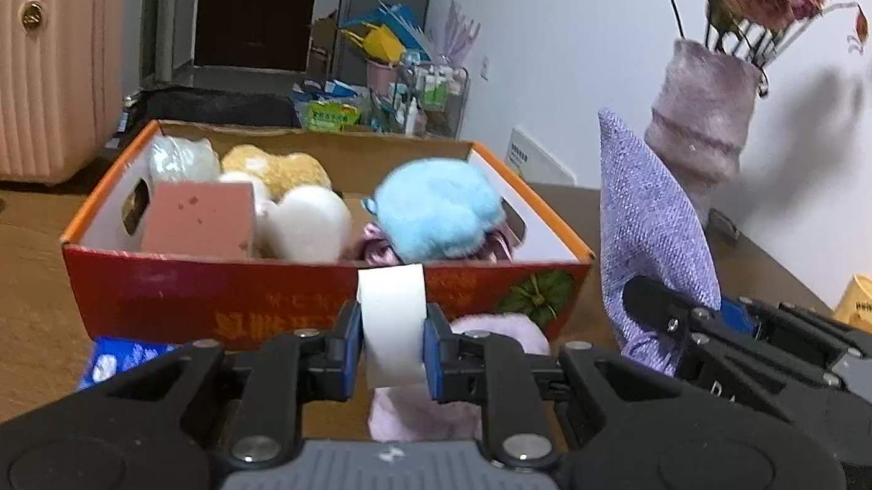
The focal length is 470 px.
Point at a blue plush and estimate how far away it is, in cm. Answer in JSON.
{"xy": [435, 208], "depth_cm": 29.5}
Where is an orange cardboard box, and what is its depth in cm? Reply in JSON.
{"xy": [131, 293], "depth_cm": 22.3}
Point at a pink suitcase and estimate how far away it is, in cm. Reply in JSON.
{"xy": [10, 41], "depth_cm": 29.8}
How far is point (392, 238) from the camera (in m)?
0.298
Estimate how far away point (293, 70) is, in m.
4.567
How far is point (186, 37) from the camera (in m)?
4.047
